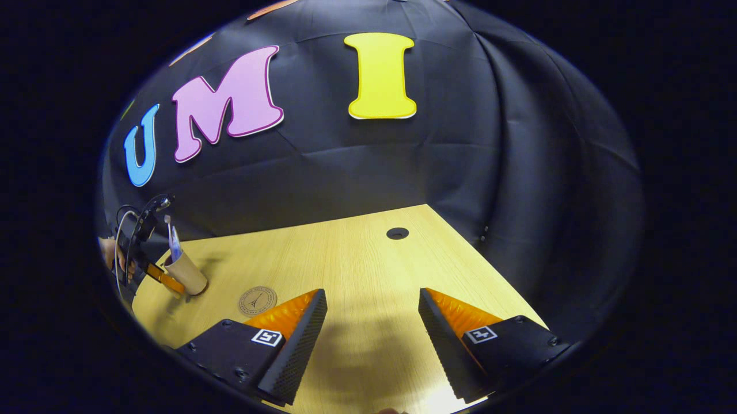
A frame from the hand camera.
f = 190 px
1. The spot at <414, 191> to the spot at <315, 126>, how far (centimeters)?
About 33.4cm.
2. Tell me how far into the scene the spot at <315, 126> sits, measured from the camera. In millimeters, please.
Looks like 378mm.
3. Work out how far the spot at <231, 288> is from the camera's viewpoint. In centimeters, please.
Estimated at 29.1cm.
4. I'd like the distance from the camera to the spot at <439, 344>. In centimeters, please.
Close to 7.9cm.
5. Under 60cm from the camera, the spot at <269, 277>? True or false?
True
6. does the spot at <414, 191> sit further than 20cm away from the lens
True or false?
True
